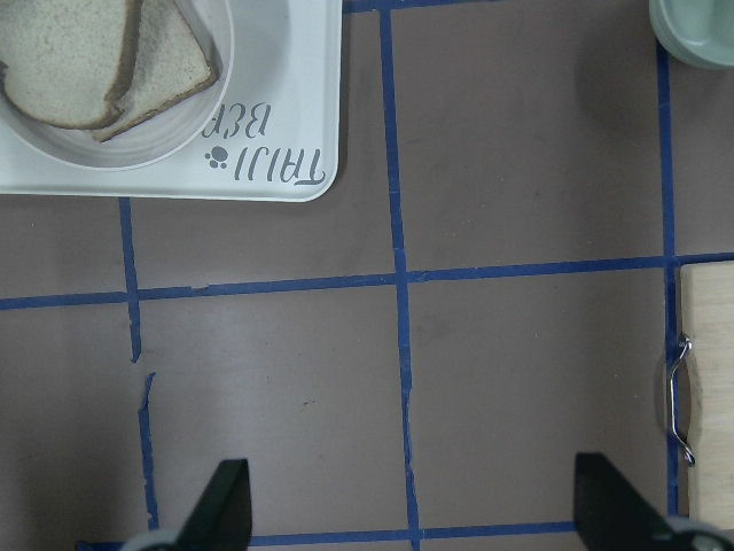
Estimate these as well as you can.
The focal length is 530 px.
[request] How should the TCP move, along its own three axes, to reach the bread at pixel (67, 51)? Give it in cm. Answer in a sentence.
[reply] To land the fingertips on the bread at pixel (67, 51), translate the gripper 26 centimeters left, 21 centimeters up and 30 centimeters forward.
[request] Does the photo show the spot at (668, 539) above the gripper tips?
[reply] No.
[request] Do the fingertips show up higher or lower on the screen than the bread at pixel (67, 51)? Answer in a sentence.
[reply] In the picture, the fingertips appear lower than the bread at pixel (67, 51).
